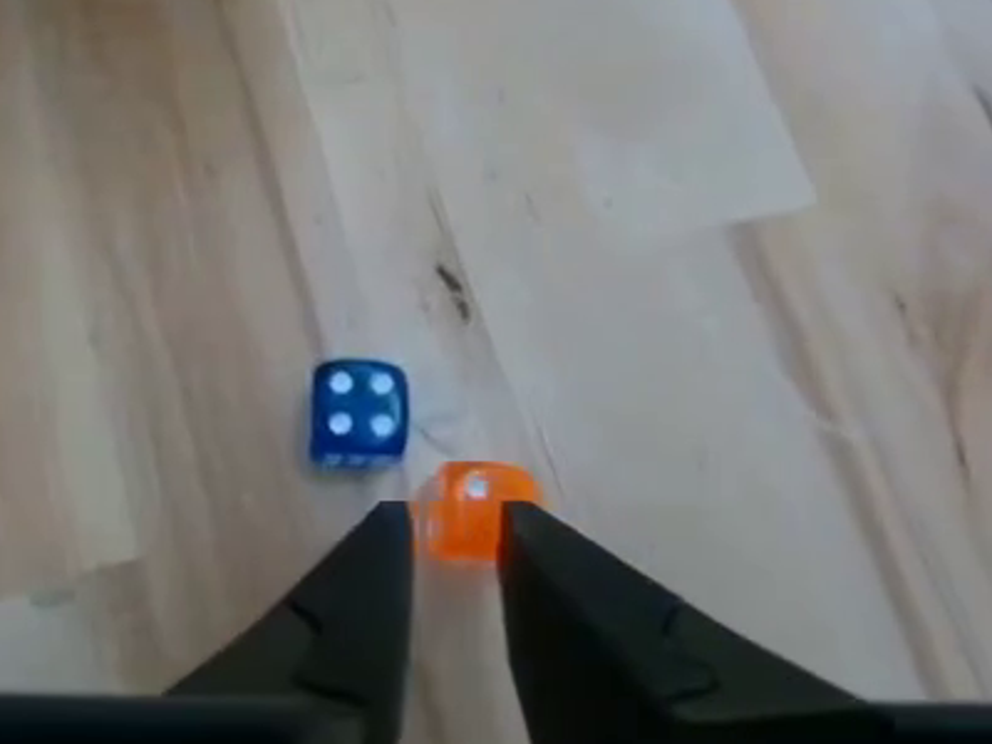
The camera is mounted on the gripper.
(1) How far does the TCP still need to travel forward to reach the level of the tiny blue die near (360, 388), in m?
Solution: 0.013 metres
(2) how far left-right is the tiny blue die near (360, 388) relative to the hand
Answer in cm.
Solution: left 1.4 centimetres
